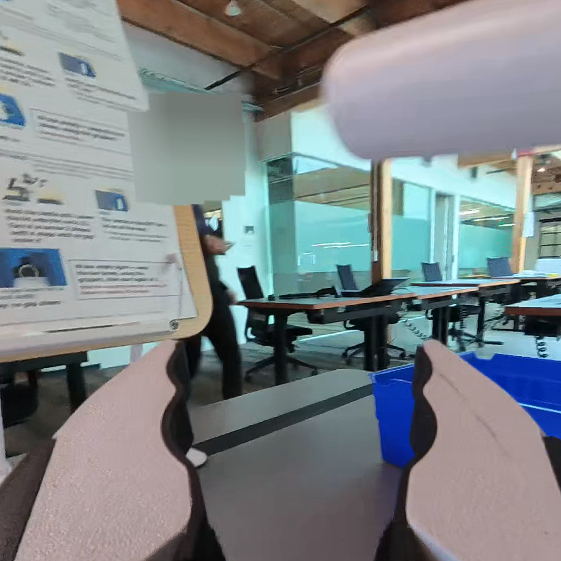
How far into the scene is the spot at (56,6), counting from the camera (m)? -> 0.57
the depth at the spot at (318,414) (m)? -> 0.66
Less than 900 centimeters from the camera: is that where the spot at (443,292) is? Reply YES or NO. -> YES
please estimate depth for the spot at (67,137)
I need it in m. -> 0.51
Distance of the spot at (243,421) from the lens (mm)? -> 639
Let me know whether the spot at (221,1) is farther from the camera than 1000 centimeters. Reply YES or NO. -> NO
